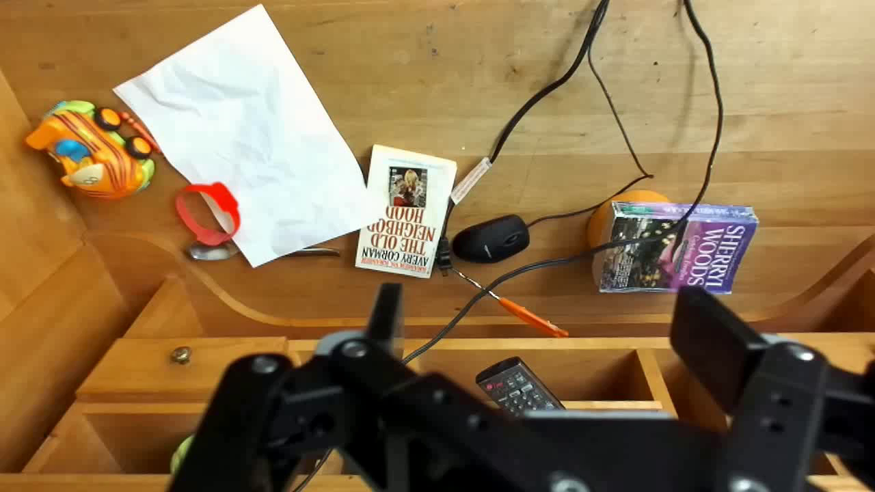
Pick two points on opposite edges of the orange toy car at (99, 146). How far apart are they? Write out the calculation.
Physical size ≈ 10.8 cm
Edges: (65, 184), (128, 115)
Size in pixels = √((128 − 65)² + (184 − 115)²) = 93 px
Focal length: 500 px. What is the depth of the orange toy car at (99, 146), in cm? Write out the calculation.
Distance = focal length × physical size ÷ size in pixels = 500 × 10.8 ÷ 93 = 58.1 cm
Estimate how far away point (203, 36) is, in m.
0.55
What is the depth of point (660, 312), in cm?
76.0
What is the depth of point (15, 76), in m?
0.58
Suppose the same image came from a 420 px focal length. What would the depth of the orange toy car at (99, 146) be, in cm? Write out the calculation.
Distance = focal length × physical size ÷ size in pixels = 420 × 10.8 ÷ 93 = 48.8 cm
